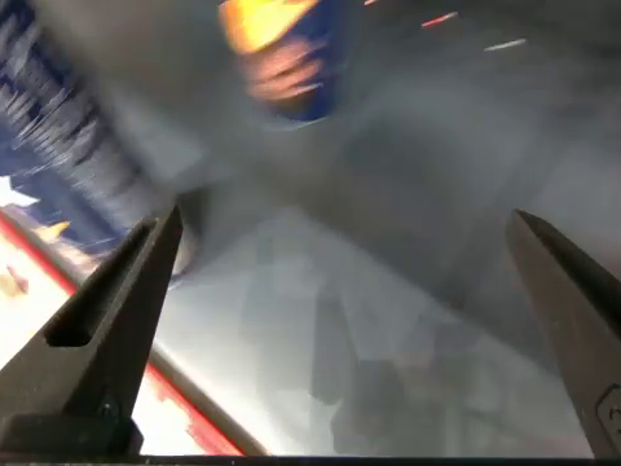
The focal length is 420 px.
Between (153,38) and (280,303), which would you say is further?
(153,38)

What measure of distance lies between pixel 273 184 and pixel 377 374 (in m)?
0.15

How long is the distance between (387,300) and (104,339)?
21.2 centimetres

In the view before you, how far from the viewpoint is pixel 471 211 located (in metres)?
0.30

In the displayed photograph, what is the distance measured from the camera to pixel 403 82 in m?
0.35

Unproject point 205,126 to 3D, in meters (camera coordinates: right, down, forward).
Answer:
(-0.086, -0.087, 0.346)

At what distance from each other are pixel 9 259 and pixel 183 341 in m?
0.15

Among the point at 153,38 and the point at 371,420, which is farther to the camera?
the point at 153,38

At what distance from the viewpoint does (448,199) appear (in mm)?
302

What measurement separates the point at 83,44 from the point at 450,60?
34.4 centimetres

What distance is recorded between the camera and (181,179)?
324 mm

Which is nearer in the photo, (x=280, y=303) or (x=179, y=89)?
(x=280, y=303)

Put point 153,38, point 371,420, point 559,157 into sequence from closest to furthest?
point 371,420
point 559,157
point 153,38

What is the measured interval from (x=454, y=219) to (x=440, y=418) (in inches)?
5.14

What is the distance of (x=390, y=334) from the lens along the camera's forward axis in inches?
10.21

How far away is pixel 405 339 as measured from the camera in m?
0.26

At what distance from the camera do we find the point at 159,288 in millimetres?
107

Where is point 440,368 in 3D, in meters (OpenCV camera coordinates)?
(0.076, 0.080, 0.249)

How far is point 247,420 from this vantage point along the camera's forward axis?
241 mm

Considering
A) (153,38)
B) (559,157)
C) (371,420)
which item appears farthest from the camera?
(153,38)

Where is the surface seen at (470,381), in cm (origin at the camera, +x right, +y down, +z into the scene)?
(9.3, 8.6, 24.4)

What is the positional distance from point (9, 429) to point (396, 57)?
0.36 meters

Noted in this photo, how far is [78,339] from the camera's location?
0.08 m
